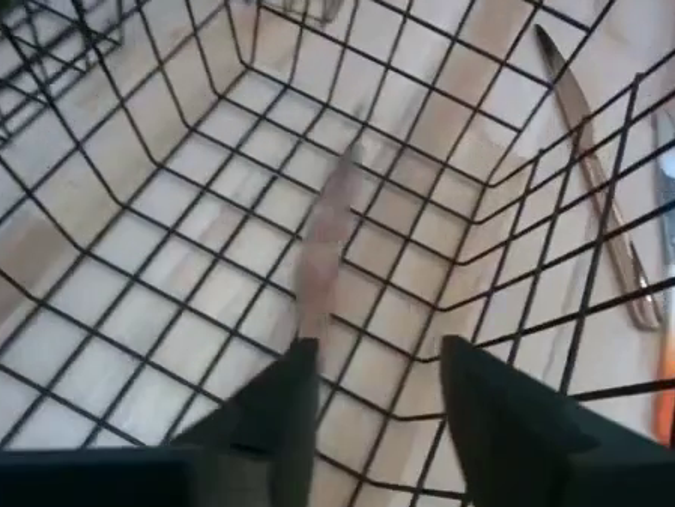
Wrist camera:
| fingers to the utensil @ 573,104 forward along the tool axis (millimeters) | 243 |
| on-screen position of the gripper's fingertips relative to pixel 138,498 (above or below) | above |
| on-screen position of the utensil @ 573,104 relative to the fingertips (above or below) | above |
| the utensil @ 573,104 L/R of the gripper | right |
